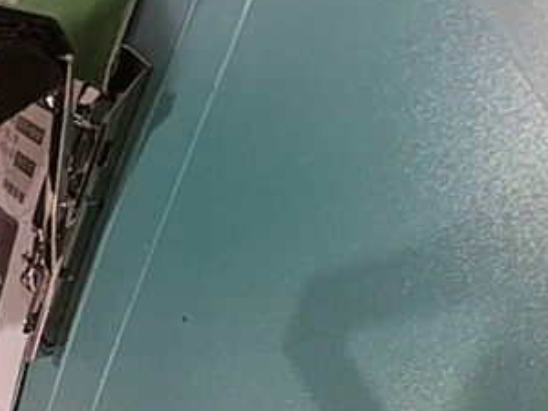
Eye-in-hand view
Identify whichever of the point at (79, 190) and the point at (534, 168) lies farther from the camera. Format: JSON
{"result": "point at (79, 190)"}
How far would I have to move to get from the point at (379, 315) to the point at (234, 229) in a straight line? [centimetres] Format: JSON
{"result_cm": 4.1}
Determine whether the point at (41, 114) is located at a distance greater than 30 cm from the camera. Format: JSON
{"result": false}
How far is it from the point at (534, 168) over to the point at (474, 41)? [centimetres] Format: JSON
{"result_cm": 2.7}
How far does the camera sit from the point at (474, 41)? [centimetres] Format: JSON
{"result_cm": 10.9}
Tell me the distance between the camera and the point at (35, 304). [centimetres] Format: JSON
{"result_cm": 18.5}
